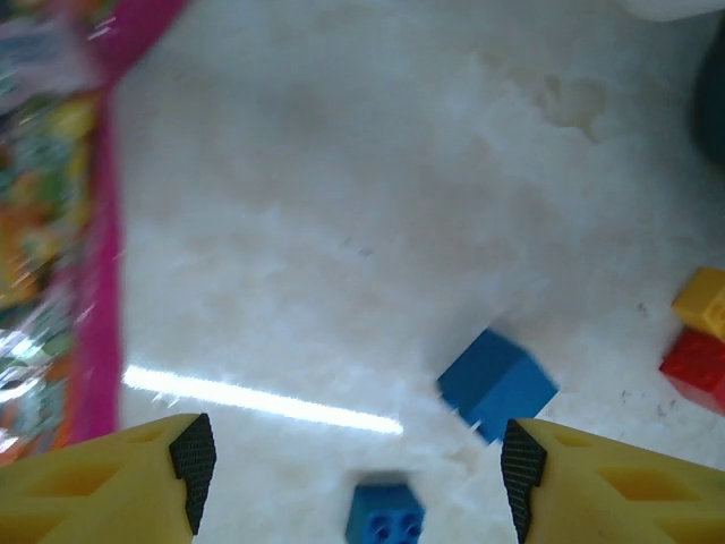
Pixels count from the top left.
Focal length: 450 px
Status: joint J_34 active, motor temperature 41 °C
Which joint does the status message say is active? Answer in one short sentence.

The active joint is J_34.

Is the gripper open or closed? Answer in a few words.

It is open

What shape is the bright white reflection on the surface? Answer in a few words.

A long, thin strip

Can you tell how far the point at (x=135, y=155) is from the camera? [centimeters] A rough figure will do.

16 cm or so.

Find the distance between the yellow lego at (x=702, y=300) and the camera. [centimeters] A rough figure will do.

Roughly 26 cm.

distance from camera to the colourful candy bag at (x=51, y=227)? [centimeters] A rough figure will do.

Approximately 13 cm.

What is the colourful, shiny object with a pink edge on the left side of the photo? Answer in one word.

Bag

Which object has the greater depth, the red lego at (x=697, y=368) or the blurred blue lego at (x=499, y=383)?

The red lego is farther.

